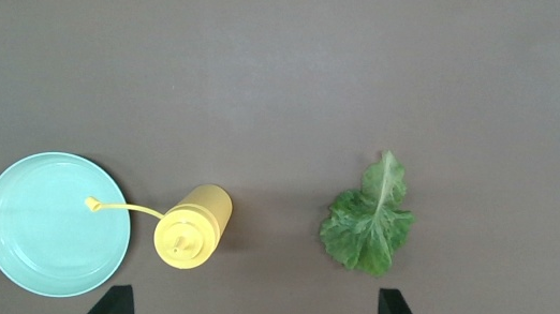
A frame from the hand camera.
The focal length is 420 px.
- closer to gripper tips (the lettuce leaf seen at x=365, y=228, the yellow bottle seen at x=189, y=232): yellow bottle
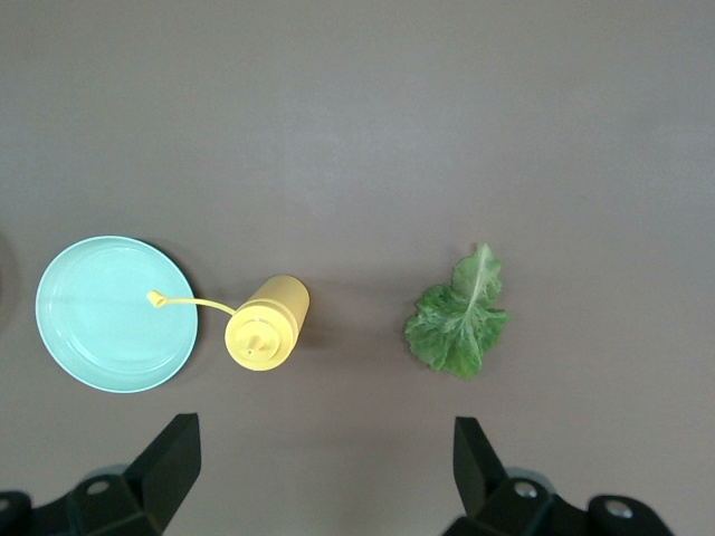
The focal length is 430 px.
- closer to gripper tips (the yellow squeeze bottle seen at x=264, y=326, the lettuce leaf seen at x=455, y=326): yellow squeeze bottle
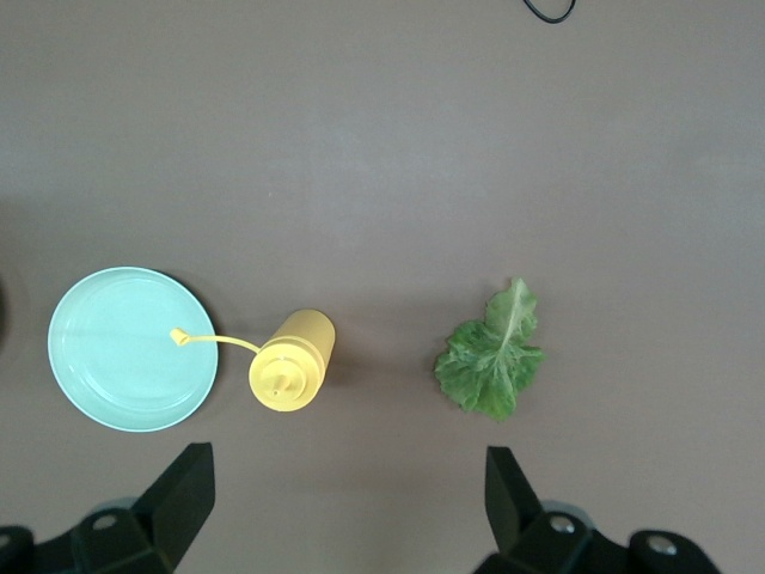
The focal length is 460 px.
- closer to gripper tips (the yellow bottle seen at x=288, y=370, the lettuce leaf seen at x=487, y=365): yellow bottle
